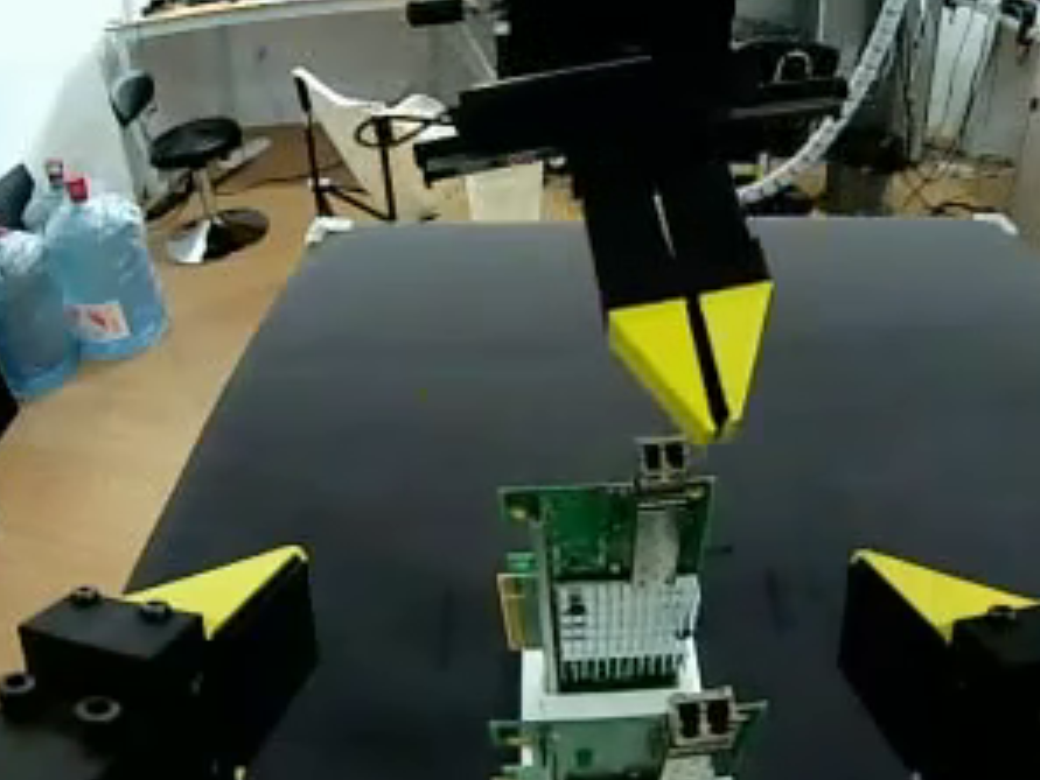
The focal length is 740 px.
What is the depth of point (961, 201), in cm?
244.6
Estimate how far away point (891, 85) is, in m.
2.536
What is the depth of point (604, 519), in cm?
21.9
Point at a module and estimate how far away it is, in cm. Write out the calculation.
Location: (604, 589)
Edge pixels: (505, 566), (698, 566)
Size in the image = 698 - 505 = 193 px
True size ~ 6.5 cm
Distance = focal length * true size / size in the image = 740 * 6.5 / 193 = 24.9 cm
